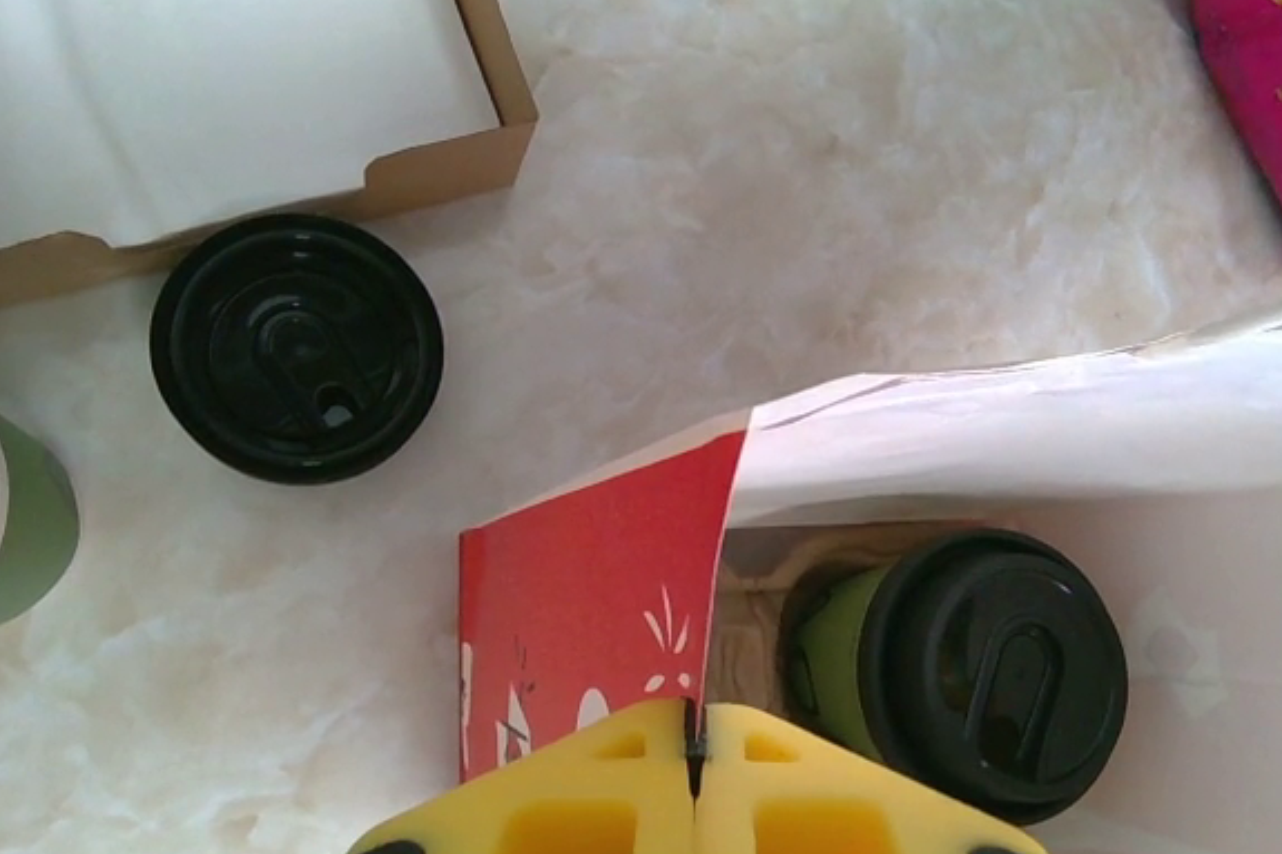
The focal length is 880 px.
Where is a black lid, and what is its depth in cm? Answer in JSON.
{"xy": [295, 333], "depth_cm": 30.3}
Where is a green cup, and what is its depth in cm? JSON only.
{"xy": [32, 500], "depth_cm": 23.4}
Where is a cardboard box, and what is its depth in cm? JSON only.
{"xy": [424, 177], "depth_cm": 31.5}
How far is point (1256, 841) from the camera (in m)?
0.237
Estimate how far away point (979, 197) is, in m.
0.435
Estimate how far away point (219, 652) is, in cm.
30.0
